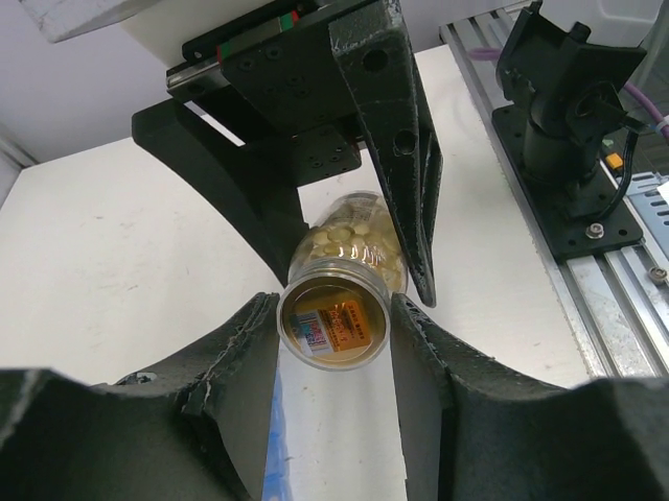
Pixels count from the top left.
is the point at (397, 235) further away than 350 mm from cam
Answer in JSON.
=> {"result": false}
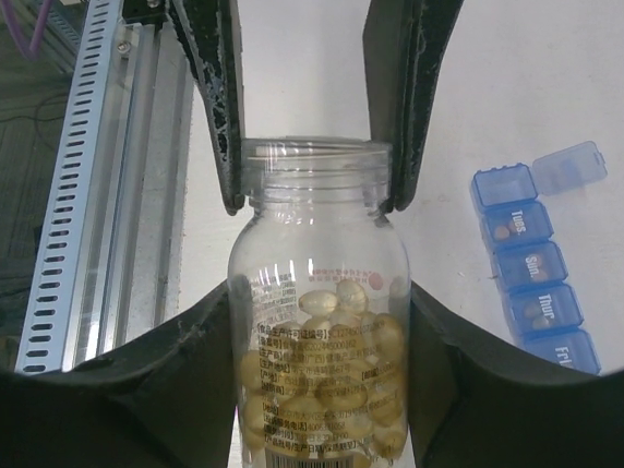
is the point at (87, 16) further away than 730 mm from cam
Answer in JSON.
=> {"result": false}
